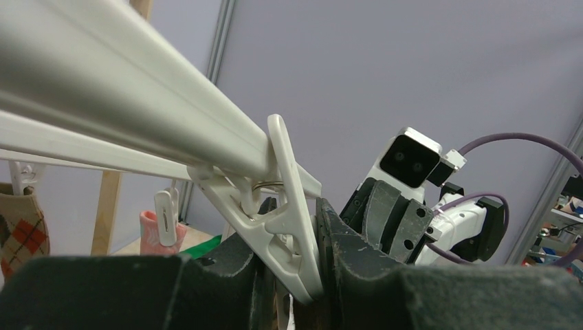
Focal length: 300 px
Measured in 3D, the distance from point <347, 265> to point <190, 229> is 98.8 centimeters.
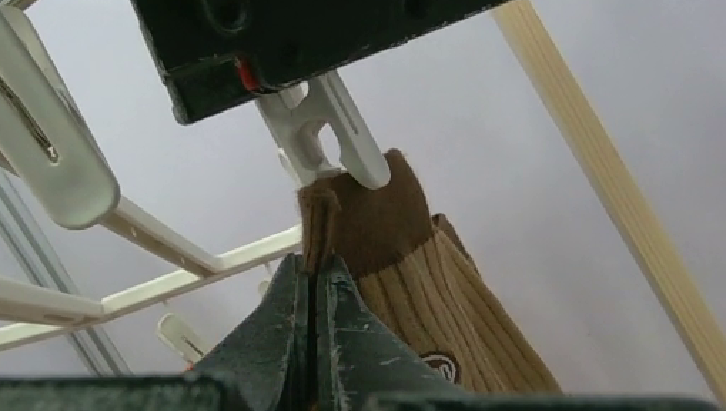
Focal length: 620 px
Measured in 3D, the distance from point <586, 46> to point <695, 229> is 14.9 centimeters.
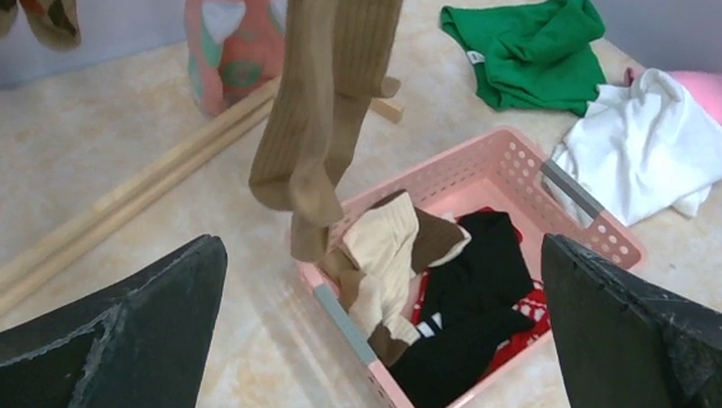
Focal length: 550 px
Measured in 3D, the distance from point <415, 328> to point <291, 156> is 23.4 centimeters.
